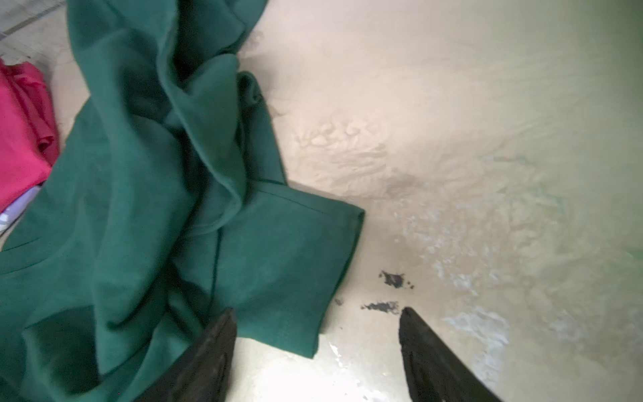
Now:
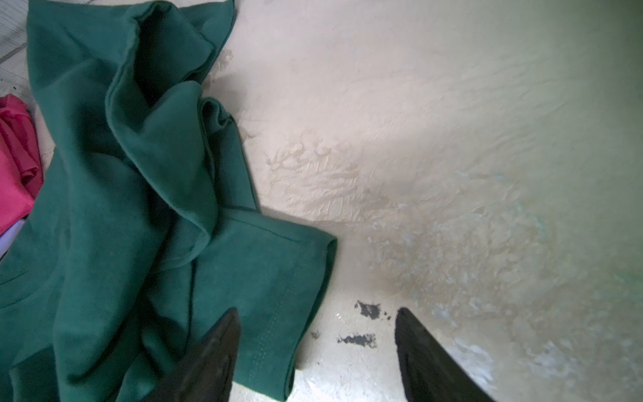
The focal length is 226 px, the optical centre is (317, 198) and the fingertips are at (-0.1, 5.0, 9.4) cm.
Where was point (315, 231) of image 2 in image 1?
[344, 204]
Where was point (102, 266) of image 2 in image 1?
[142, 221]
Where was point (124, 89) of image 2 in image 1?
[172, 53]
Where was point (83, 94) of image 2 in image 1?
[124, 58]
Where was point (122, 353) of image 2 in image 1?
[153, 308]
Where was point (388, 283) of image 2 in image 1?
[412, 255]
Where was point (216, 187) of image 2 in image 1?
[245, 160]
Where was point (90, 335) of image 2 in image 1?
[128, 286]
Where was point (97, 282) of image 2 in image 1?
[136, 237]
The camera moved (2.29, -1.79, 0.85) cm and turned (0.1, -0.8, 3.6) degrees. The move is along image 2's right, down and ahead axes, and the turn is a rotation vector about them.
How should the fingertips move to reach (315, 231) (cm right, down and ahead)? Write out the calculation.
In image 1: (344, 204)
Lens distortion: small
Corrected for the turn = (344, 204) rotated by (-0.1, 0.8, -3.6) degrees = (348, 203)
Shift in x = 348 - 315 = 33 px
Pixels from centre = 348 - 317 = 31 px
Depth = (focal length × move right - pixels from centre × move ahead) / shift = (226 × 2.29 - 31 × 0.85) / 33 = (517.54 - 26.35) / 33 = 491.19 / 33 = 14.9 cm
Right of the camera ≈ -0.1 cm
Down from the camera ≈ 2.0 cm
From the fingertips = (right, down, depth) - fingertips = (-0.1, 2.0, 14.9) - (-0.1, 5.0, 9.4) = (0.0, -3.0, 5.5) cm
Between the fingers? no
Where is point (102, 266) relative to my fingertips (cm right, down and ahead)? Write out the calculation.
In image 1: (142, 221)
Lens distortion: small
Corrected for the turn = (142, 221) rotated by (-0.1, 0.8, -3.6) degrees = (149, 232)
Shift in x = 149 - 102 = 47 px
Pixels from centre = 149 - 317 = -168 px
Depth = (focal length × move right - pixels from centre × move ahead) / shift = (226 × 2.29 - (-168) × 0.85) / 47 = (517.54 - (-142.8)) / 47 = 660.34 / 47 = 14.0 cm
Right of the camera ≈ -13.3 cm
Down from the camera ≈ 3.9 cm
From the fingertips = (right, down, depth) - fingertips = (-13.3, 3.9, 14.0) - (-0.1, 5.0, 9.4) = (-13.2, -1.1, 4.6) cm
Between the fingers? no
